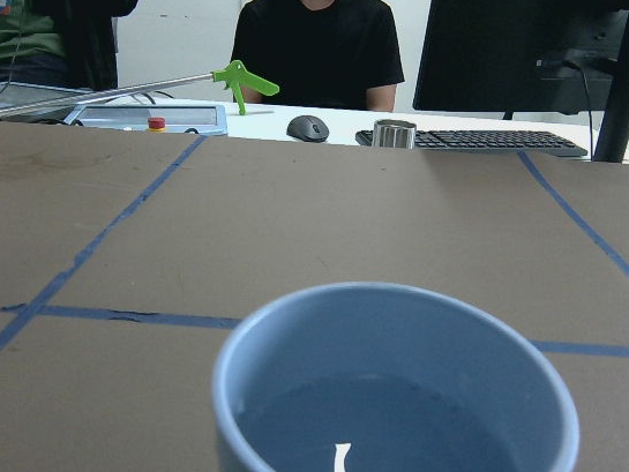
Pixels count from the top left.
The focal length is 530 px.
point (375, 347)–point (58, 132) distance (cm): 63.0
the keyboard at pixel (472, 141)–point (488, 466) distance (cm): 98.1
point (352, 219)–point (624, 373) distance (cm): 24.0
